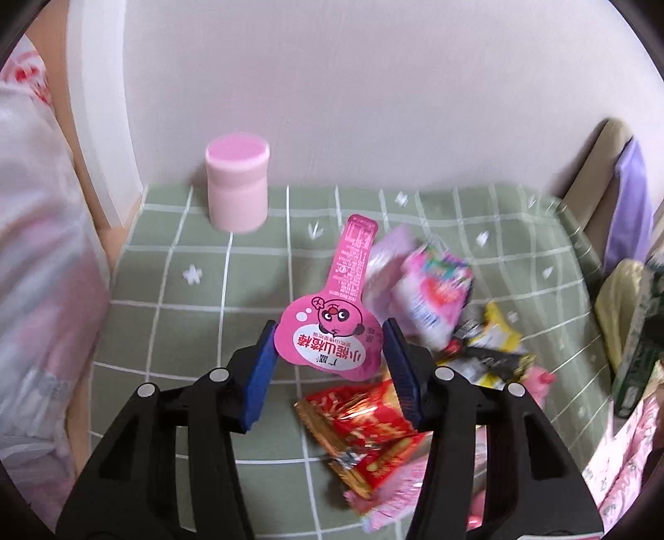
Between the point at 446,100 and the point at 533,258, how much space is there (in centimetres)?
22.5

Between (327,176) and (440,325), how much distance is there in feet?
0.60

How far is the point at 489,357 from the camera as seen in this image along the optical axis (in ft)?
0.49

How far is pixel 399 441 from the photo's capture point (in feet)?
0.41

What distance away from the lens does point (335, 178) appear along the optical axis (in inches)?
10.31

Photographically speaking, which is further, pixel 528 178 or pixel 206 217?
pixel 528 178

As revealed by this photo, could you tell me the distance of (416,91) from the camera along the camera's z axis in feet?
0.64

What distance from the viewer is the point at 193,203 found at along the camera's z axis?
0.746 ft

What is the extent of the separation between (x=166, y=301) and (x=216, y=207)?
0.09 m

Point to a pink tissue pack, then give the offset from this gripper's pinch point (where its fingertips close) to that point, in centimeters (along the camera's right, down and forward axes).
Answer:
[431,290], offset (7.8, -1.7, 5.2)

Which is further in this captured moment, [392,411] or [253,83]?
[253,83]

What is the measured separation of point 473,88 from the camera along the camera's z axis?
18.8 centimetres

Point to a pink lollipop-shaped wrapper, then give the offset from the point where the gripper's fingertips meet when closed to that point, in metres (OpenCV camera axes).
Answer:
(332, 327), offset (0.002, -0.007, -0.018)

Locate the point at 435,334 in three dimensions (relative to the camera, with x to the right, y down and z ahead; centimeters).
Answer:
(7.7, 4.9, 16.9)

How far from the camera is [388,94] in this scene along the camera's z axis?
0.20m

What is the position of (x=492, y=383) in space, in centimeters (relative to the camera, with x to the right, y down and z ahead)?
(11.8, 8.4, 14.2)

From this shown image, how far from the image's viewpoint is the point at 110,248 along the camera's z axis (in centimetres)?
16.9

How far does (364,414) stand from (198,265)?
0.556 feet

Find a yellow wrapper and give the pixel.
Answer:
(493, 344)

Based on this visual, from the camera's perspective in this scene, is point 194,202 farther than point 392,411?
Yes

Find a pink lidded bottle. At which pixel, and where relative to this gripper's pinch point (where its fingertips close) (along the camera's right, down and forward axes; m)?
[237, 187], offset (-0.070, -0.096, 0.050)

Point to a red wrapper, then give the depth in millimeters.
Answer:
(361, 423), 134 millimeters
